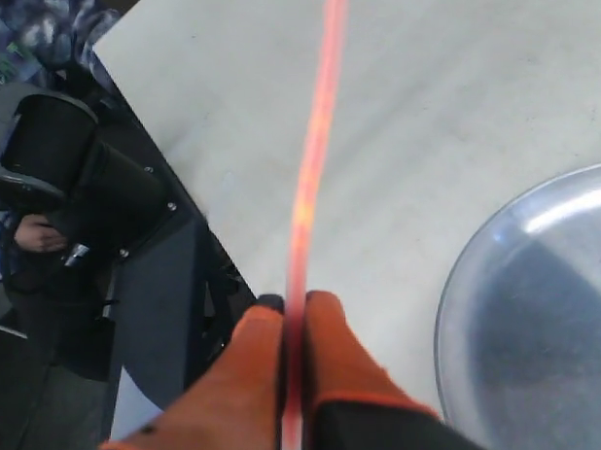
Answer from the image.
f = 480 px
Input: what's the real distance the spot at (145, 123) to the spot at (493, 366)
Output: 528 millimeters.
Input: what's the real distance the spot at (178, 376) to the spot at (514, 121)
Output: 380 millimeters.
Input: what's the real distance the spot at (386, 322) to the spot at (376, 369)
Output: 296 millimeters.
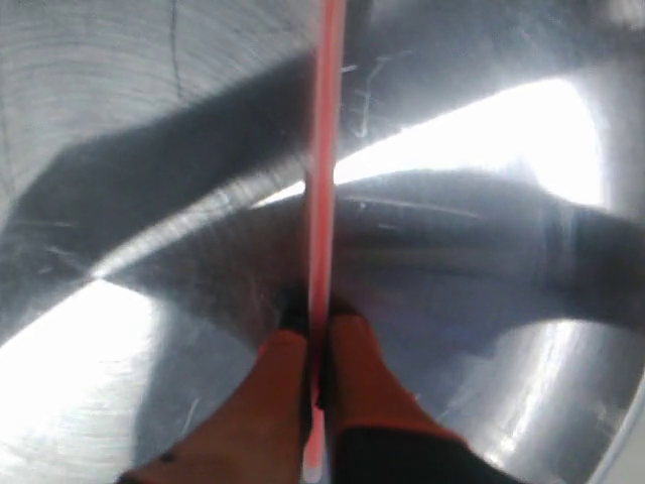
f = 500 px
Input: what's the real distance the spot at (421, 26) to the stick at pixel (325, 151)
Output: 30 millimeters.
Input: what's the real distance the spot at (233, 298) to the plate at pixel (121, 122)
Output: 44 millimeters.
Input: what's the real distance the spot at (89, 194) to the spot at (24, 385)
Output: 50 millimeters.
